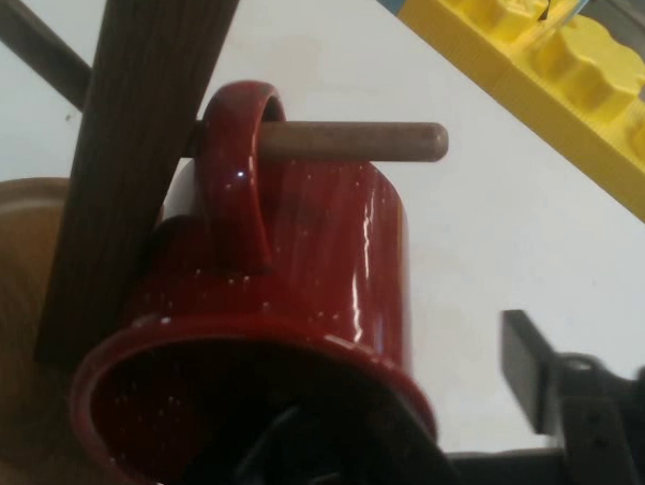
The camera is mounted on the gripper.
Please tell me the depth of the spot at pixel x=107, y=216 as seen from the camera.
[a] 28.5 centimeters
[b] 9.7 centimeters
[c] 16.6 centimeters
c

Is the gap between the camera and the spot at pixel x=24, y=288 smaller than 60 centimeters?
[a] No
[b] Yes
b

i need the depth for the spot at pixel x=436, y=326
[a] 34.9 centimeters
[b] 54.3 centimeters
a

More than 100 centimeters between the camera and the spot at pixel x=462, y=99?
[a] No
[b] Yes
a

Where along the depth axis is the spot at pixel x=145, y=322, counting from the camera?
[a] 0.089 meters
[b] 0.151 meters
b

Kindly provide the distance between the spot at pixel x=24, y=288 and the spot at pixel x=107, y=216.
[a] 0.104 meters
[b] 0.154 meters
a

